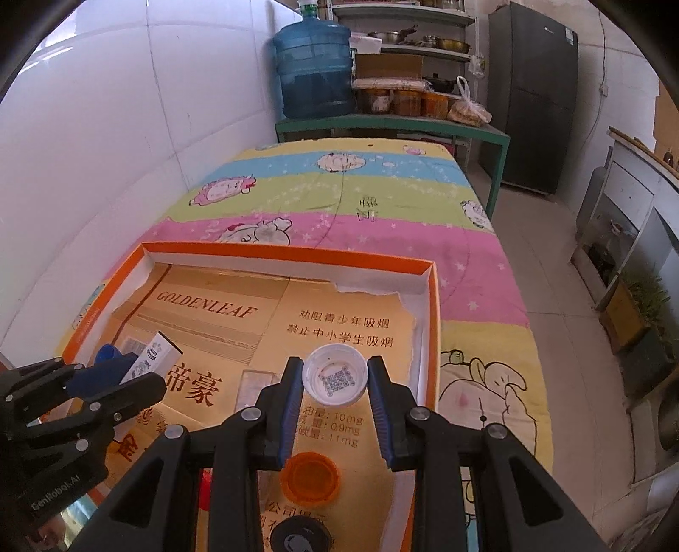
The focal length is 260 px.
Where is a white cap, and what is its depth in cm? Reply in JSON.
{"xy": [335, 370], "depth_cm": 11.9}
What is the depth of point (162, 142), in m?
0.33
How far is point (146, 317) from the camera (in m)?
0.20
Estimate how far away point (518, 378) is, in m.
0.14
